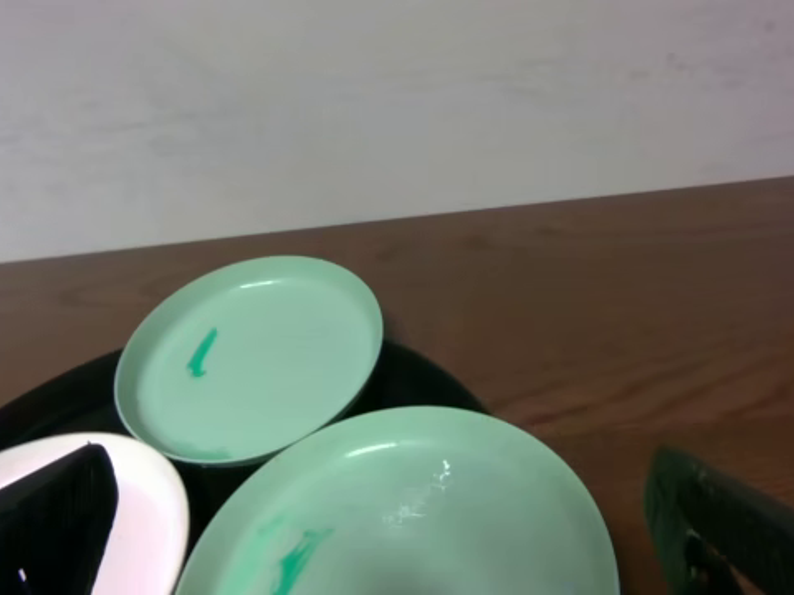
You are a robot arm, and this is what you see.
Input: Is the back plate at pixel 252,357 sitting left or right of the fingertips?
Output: Left.
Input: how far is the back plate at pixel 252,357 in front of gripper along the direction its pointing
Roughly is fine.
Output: ~26 cm.
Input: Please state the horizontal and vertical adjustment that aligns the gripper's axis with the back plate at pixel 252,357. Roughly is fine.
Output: 9 cm to the left; 13 cm down.
